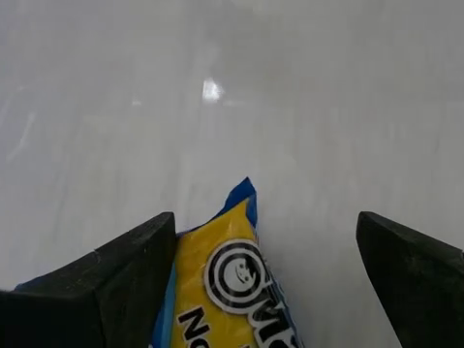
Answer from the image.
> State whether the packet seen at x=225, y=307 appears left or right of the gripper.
Left.
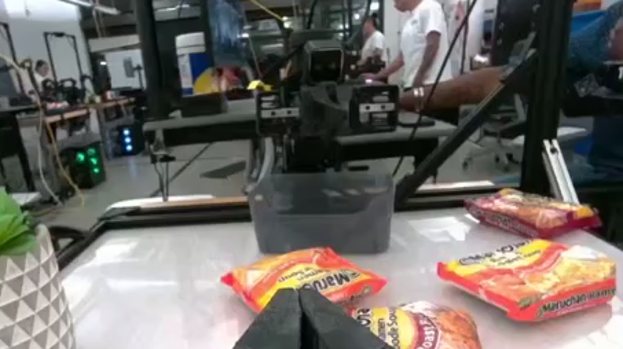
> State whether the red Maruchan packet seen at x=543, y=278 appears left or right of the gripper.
Right.
